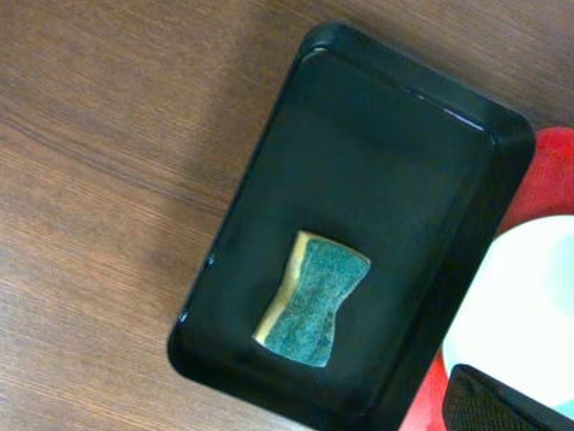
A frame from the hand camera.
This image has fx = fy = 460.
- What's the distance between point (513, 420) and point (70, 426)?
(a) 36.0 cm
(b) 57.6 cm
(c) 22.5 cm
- a
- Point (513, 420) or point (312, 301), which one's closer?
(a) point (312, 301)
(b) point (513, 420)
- b
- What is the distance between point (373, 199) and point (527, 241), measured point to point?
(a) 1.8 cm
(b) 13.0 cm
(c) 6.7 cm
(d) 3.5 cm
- b
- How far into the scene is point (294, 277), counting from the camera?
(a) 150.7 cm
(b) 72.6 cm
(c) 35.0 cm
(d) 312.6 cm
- c
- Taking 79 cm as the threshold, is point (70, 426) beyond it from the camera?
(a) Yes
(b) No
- b
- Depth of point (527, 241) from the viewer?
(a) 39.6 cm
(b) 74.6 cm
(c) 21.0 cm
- a
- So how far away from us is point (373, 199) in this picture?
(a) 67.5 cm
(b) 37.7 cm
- b
